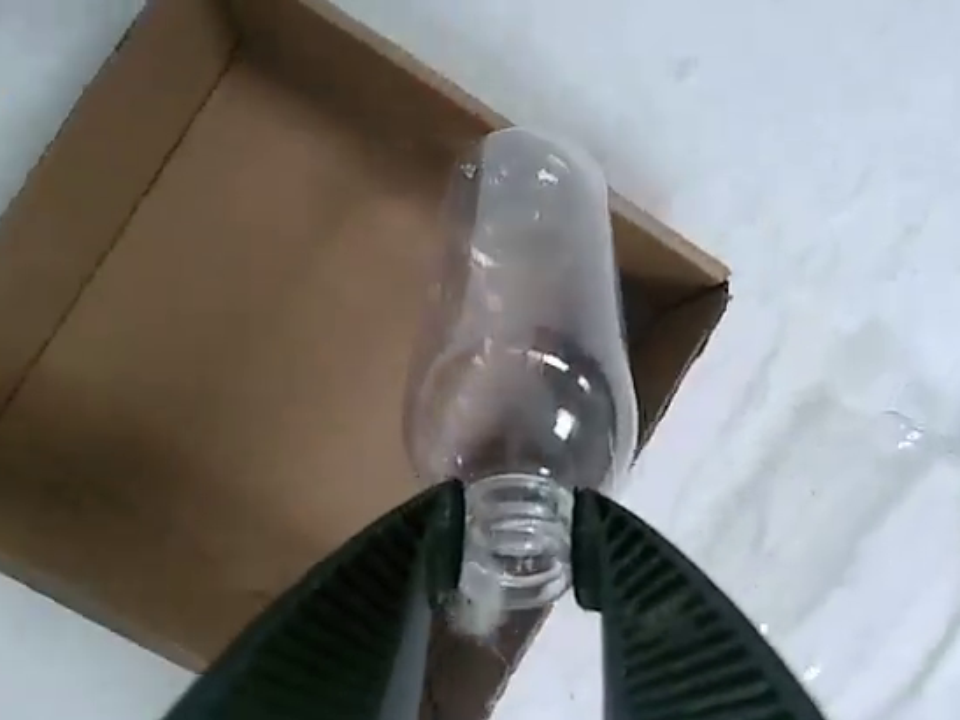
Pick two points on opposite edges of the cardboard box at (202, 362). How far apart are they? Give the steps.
Physical span ≈ 16.1 cm
Edges: (53, 596), (401, 53)
Apparent span = √((401 − 53)² + (596 − 53)²) = 645 px
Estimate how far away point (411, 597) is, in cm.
10.9
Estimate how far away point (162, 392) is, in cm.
25.0
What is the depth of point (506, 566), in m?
0.139
